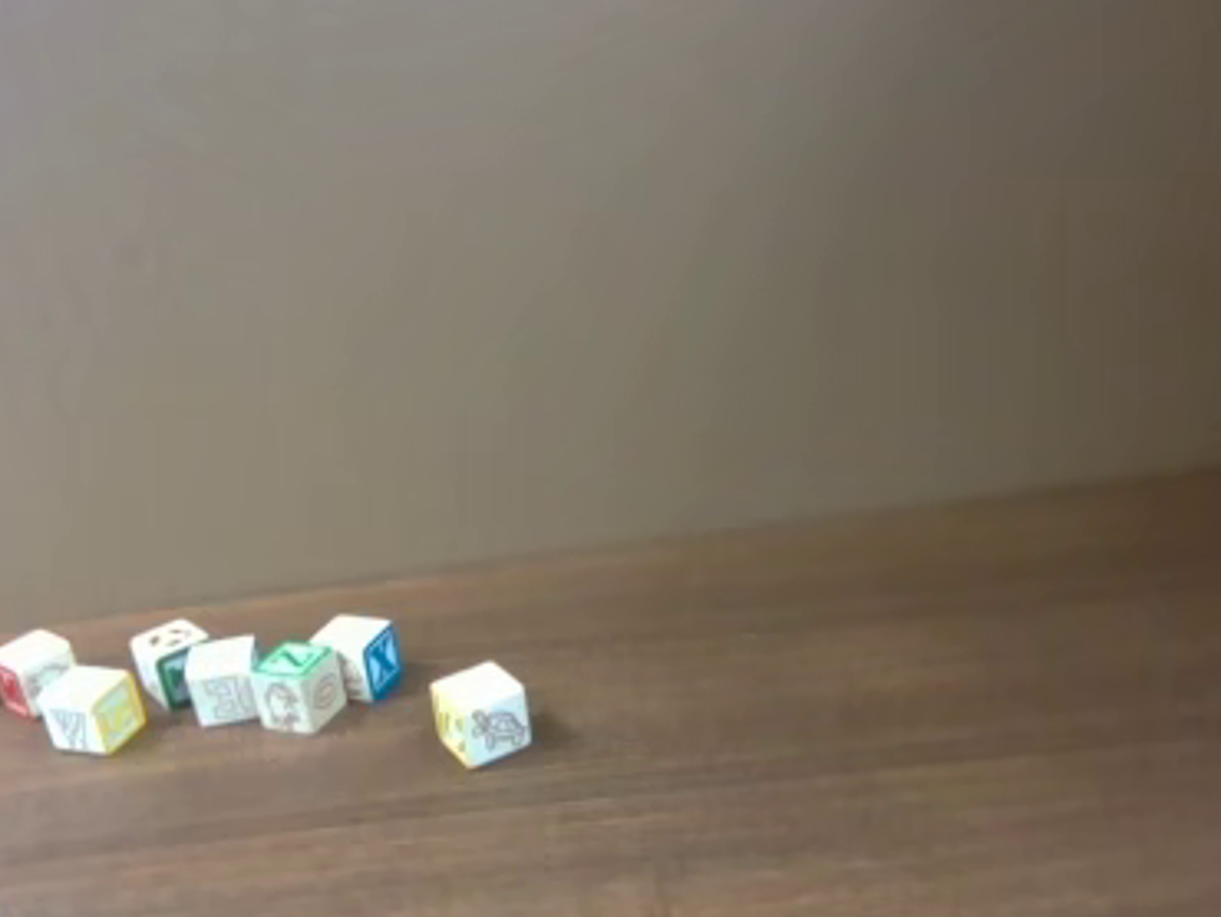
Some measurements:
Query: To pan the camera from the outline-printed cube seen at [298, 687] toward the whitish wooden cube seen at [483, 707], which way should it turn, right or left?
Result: right
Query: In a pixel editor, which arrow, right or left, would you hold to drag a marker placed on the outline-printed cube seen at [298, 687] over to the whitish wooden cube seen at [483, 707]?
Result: right
